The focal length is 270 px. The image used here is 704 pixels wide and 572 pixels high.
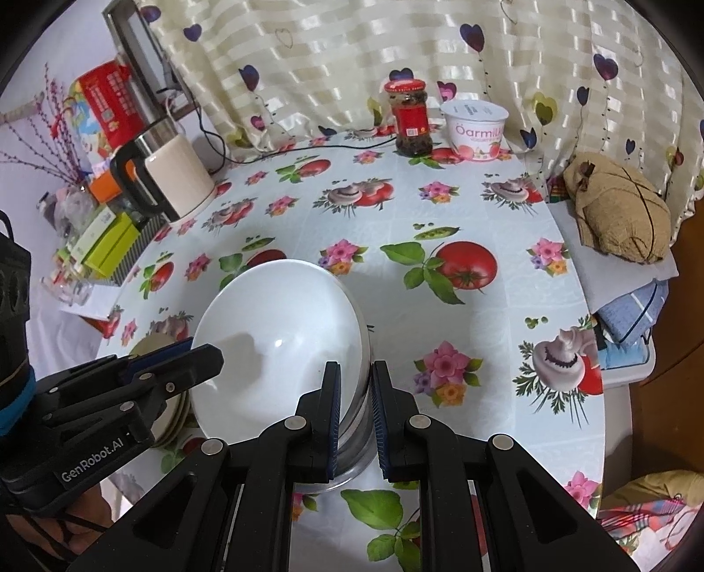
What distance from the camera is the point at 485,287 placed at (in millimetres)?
245

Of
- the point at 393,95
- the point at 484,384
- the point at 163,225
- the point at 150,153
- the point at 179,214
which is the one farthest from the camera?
the point at 163,225

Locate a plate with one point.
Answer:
(154, 346)

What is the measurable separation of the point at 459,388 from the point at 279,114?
602mm

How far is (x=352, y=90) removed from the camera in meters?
0.434

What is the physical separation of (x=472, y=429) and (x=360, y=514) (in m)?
0.111

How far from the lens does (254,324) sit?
0.555 ft

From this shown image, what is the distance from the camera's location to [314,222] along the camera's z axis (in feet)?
1.194

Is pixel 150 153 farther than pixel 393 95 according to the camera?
Yes

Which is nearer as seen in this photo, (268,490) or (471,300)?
(268,490)

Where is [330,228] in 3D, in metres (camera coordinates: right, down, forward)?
(-0.028, -0.094, 0.349)

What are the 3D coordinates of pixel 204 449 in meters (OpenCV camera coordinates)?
(-0.043, 0.044, 0.062)

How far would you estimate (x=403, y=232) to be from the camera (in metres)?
0.312

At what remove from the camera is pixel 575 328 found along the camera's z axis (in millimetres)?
191

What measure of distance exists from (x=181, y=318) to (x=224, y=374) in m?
0.237

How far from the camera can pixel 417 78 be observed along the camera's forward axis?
1.203 ft

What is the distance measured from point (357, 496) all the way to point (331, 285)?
0.165 m

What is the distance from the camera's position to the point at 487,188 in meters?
0.328
